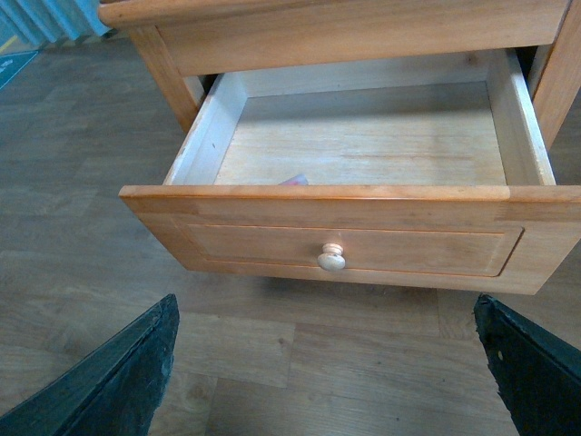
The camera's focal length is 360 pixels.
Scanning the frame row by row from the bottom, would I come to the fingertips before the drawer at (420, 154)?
Yes.
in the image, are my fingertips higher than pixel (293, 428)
Yes.
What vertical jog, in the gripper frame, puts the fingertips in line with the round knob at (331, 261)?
The gripper should go 11.8 cm down.
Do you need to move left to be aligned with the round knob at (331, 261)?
no
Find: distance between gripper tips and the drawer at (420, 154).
Something like 36.8 cm.
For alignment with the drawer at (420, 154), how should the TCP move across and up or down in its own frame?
It's 14.3 cm right and 7.3 cm down.
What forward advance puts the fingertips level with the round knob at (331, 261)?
That'd be 18.2 cm.
